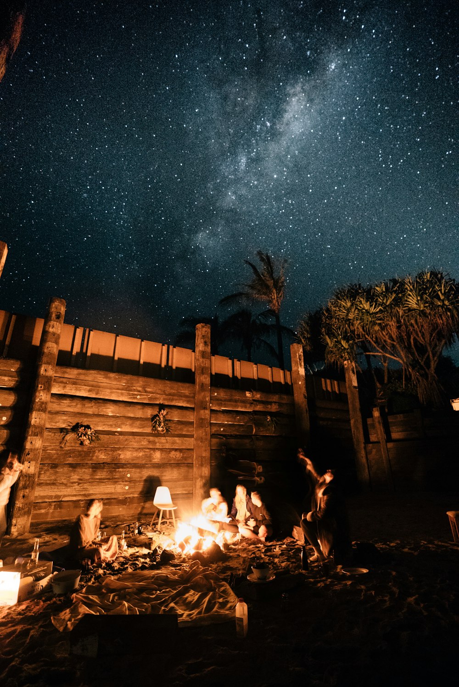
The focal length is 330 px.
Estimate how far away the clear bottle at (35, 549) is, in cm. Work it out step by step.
Edge pixels: (36, 538), (34, 562)
True size ~ 34.5 cm
Size in pixels = sqrt((36 - 34)**2 + (562 - 538)**2) = 24 px
Distance = focal length * true size / size in pixels = 330 * 34.5 / 24 = 474.4 cm
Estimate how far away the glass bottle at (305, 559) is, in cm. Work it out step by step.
Edge pixels: (304, 545), (305, 570)
True size ~ 38.1 cm
Size in pixels = sqrt((305 - 304)**2 + (570 - 545)**2) = 25 px
Distance = focal length * true size / size in pixels = 330 * 38.1 / 25 = 502.9 cm
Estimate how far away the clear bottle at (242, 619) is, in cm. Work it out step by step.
Edge pixels: (241, 598), (241, 637)
True size ~ 37.0 cm
Size in pixels = 637 - 598 = 39 px
Distance = focal length * true size / size in pixels = 330 * 37.0 / 39 = 313.1 cm
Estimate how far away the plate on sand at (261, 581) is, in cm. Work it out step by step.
Edge pixels: (247, 577), (275, 578)
True size ~ 35.7 cm
Size in pixels = sqrt((275 - 247)**2 + (578 - 577)**2) = 28 px
Distance = focal length * true size / size in pixels = 330 * 35.7 / 28 = 420.8 cm
